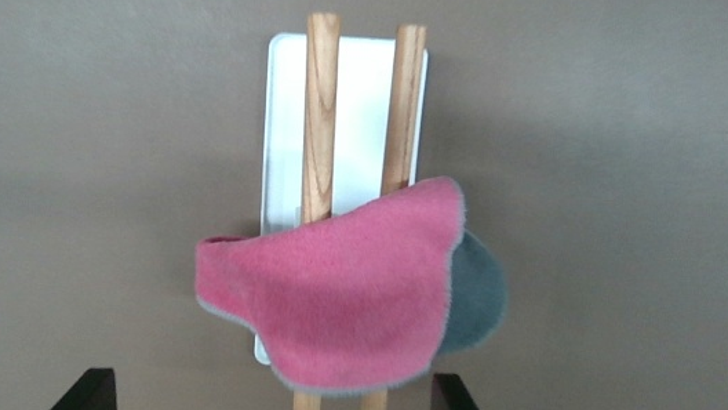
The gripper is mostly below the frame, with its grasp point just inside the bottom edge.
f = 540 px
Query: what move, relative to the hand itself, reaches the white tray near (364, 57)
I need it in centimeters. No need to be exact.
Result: right: 5, up: 14 and forward: 21
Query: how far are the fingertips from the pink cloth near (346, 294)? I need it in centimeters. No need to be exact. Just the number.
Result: 9
